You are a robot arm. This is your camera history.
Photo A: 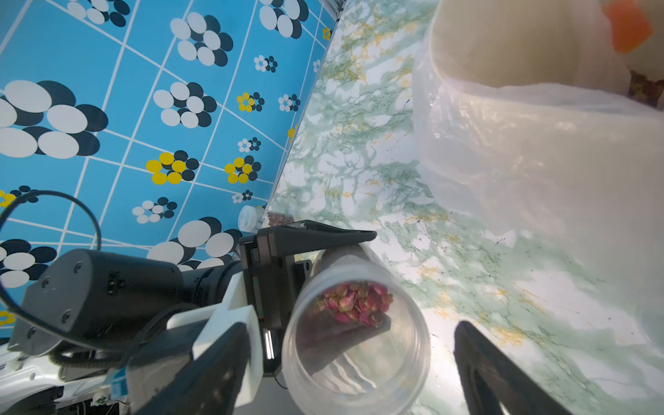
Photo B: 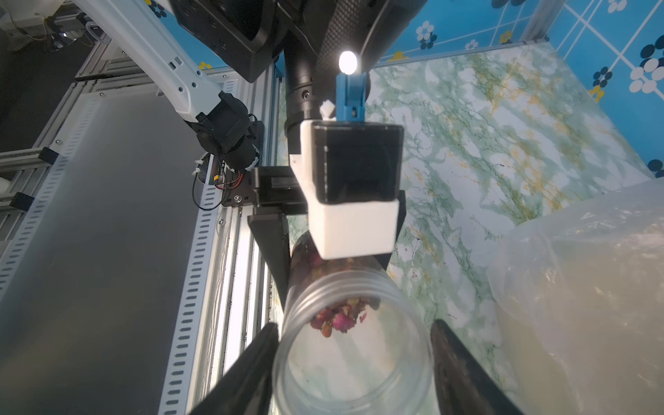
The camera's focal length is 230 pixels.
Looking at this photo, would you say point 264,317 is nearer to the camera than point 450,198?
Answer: Yes
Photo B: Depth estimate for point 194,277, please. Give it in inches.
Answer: About 15.5 inches
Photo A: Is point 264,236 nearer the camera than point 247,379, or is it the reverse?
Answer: Point 247,379
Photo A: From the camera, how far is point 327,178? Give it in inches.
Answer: About 21.1 inches
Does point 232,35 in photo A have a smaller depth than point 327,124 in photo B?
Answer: No
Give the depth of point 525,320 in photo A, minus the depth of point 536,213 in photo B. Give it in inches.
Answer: -4.9 inches
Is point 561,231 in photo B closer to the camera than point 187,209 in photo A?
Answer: Yes
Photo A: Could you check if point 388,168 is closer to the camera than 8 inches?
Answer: No
